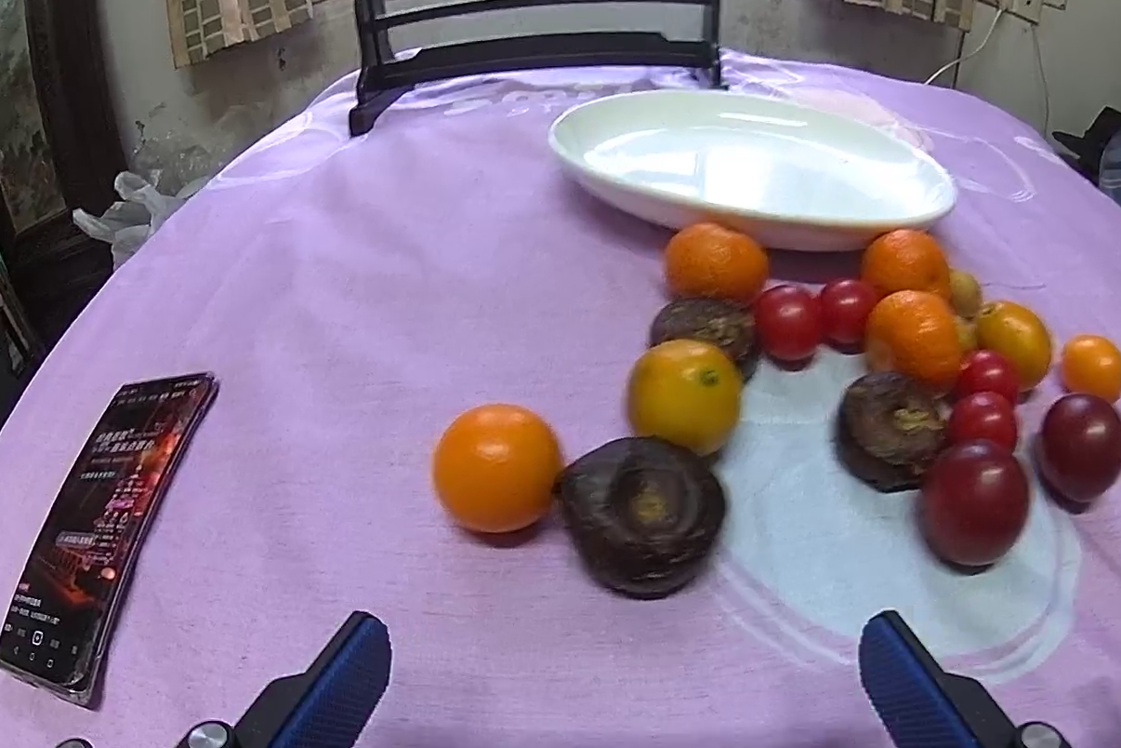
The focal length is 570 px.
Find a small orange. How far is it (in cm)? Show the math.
Pixel: (499, 461)
Edge pixels: (476, 531), (514, 406)
Size in pixels = √((514 - 476)² + (531 - 406)²) = 131 px
Physical size ≈ 3.7 cm
Depth = focal length · physical size / size in pixels = 570 · 3.7 / 131 = 16.1 cm
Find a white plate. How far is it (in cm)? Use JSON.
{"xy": [794, 176], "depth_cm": 33.2}
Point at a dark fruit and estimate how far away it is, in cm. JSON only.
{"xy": [974, 495], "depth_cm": 14.5}
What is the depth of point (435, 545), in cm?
16.8
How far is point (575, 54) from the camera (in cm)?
45.8
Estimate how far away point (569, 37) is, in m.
0.45
